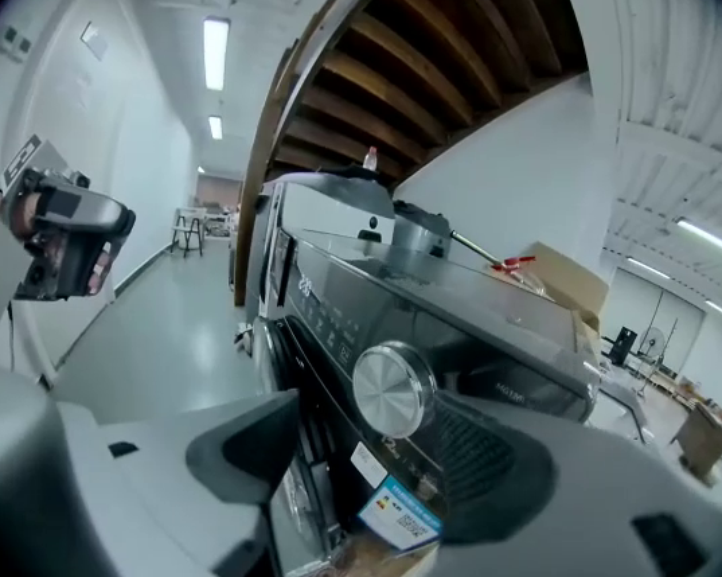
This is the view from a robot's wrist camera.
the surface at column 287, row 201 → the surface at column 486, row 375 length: 862 mm.
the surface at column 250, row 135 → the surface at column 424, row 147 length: 3553 mm.
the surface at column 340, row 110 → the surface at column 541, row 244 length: 1605 mm.
